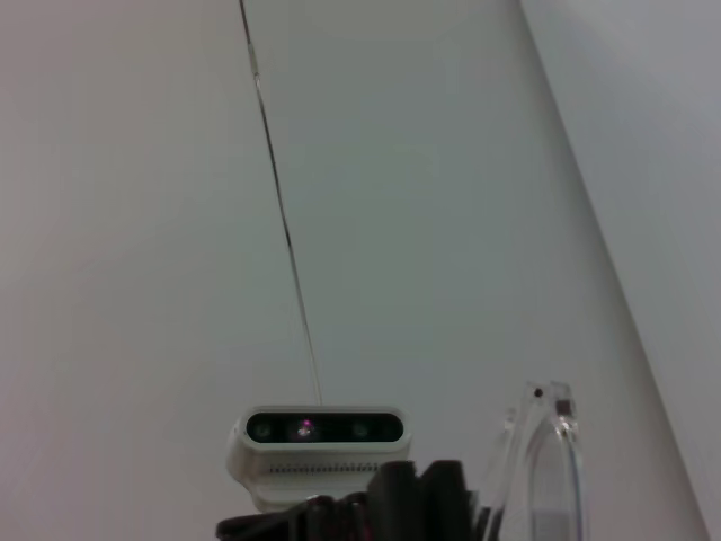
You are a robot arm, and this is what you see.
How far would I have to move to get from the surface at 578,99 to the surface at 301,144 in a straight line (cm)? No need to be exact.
32
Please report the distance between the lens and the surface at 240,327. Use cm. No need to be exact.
71
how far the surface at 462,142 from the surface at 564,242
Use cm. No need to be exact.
16
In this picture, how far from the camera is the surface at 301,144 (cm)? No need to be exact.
77
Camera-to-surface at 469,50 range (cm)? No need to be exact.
83
